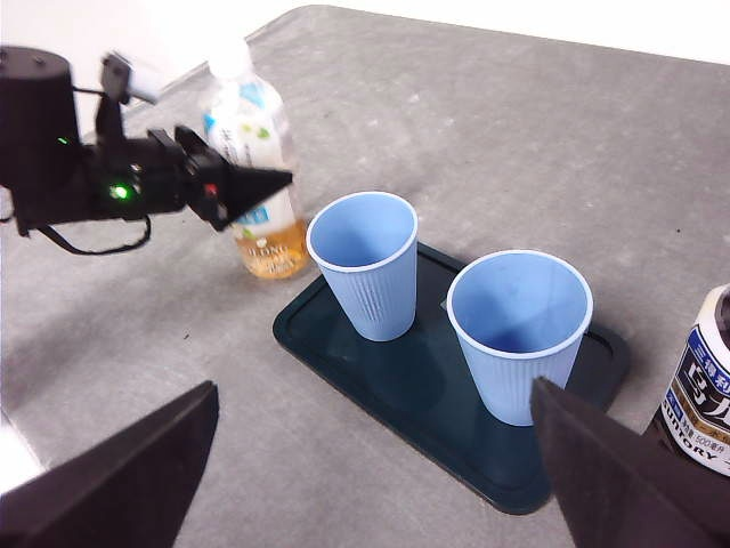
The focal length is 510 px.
| fingertip-to-light bottle @ <253, 150> distance | 32.9 cm. |
| sideways alignment to the tray @ <343, 355> | Left 2.6 cm. |
| the dark bottle @ <707, 400> horizontal side vs hand | Right. |
